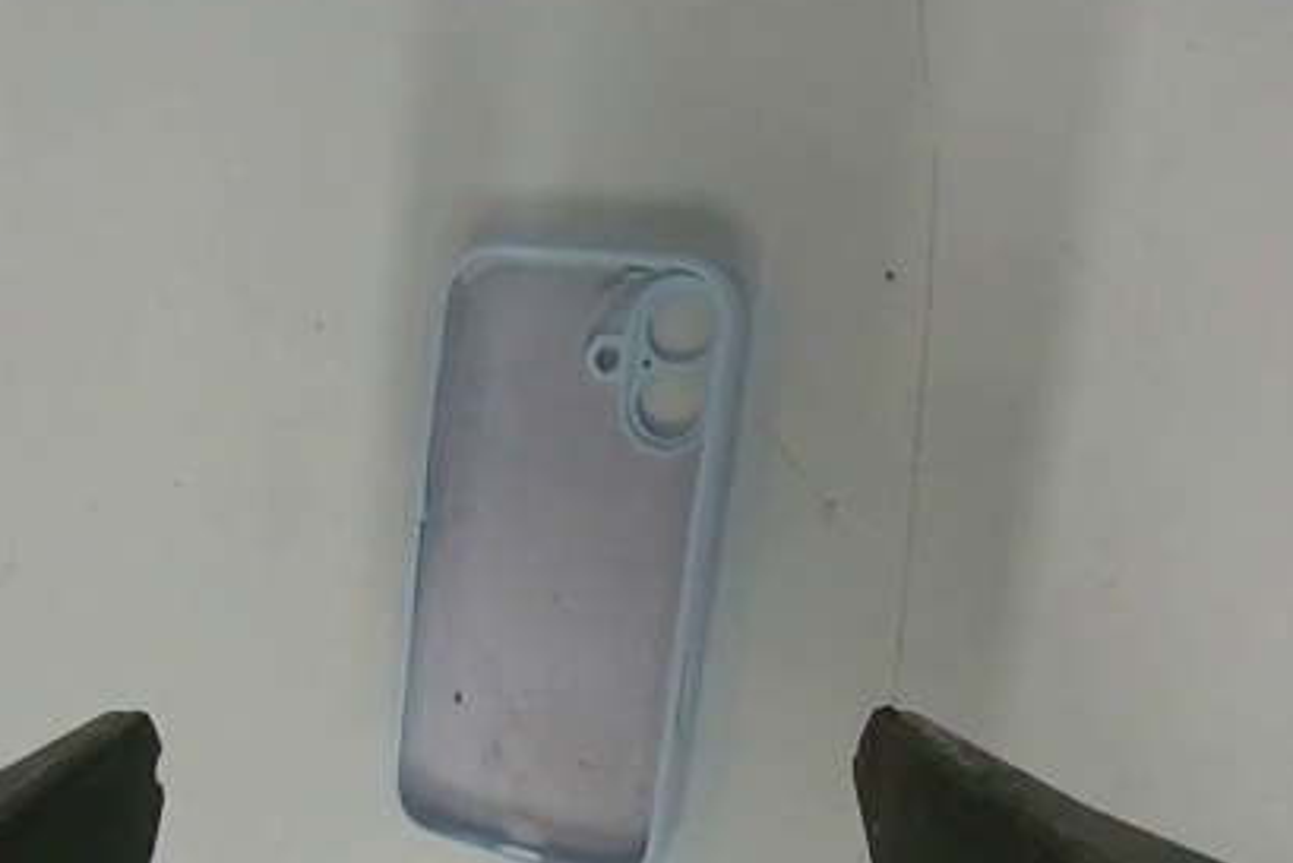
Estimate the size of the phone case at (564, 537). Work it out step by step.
Physical size: about 15.2 cm
Opposite edges: (519, 857), (605, 253)
Apparent size = sqrt((605 - 519)^2 + (857 - 253)^2) = 610 px
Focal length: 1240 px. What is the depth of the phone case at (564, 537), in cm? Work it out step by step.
Distance from the camera = focal length * physical size / apparent size = 1240 * 15.2 / 610 = 30.9 cm
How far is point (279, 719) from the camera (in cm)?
34.9
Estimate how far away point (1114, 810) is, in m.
0.26
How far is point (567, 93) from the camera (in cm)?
29.4
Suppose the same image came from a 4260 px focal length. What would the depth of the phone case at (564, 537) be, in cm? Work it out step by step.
Distance from the camera = focal length * physical size / apparent size = 4260 * 15.2 / 610 = 106.2 cm
